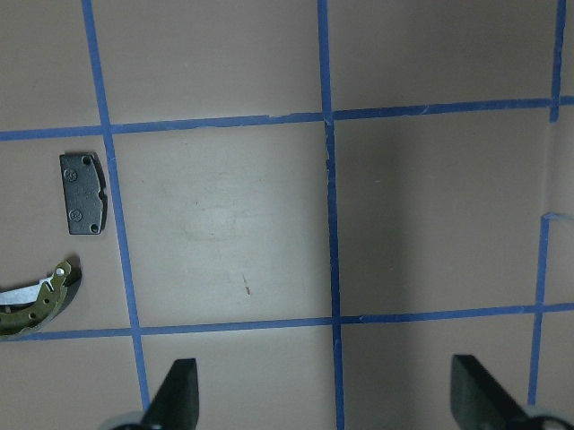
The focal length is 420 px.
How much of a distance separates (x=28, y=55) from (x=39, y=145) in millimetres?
93

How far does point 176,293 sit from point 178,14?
0.998 ft

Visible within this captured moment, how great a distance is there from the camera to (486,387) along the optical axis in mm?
121

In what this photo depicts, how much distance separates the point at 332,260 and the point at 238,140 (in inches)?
6.78

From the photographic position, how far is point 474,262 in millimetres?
481

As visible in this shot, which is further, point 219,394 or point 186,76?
point 219,394

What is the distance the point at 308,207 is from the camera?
46.6cm

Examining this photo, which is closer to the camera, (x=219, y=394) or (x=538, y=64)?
(x=538, y=64)

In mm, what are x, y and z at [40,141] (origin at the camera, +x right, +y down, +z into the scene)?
(-270, -82, 451)

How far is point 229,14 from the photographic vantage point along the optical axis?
424 mm

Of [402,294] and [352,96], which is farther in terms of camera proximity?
[402,294]

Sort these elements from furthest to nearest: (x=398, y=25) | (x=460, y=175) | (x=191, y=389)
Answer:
(x=460, y=175) > (x=398, y=25) > (x=191, y=389)

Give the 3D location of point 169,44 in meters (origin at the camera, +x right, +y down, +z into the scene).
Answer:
(-0.123, -0.179, 0.430)

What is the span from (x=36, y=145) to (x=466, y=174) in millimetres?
472

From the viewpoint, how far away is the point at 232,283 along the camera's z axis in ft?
1.595

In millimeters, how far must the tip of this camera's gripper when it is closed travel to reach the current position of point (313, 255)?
319

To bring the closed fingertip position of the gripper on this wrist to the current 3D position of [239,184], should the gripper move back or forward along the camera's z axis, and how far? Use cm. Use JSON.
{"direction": "forward", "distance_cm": 30.1}

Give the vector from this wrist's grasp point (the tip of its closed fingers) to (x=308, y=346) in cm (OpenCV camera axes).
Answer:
(1.0, 9.9, 34.3)

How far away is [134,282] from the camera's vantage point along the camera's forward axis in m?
0.486

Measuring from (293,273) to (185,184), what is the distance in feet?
0.522

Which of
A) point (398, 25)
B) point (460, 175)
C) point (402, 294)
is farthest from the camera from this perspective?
point (402, 294)

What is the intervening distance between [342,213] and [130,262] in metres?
0.250

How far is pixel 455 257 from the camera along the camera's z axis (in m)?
0.479

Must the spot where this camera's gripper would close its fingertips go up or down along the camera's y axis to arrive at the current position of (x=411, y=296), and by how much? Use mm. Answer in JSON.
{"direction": "down", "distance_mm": 36}

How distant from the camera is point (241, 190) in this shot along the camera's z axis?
0.462 metres

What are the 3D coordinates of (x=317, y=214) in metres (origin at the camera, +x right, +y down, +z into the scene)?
(0.031, -0.002, 0.468)

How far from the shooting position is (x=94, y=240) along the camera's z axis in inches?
18.69
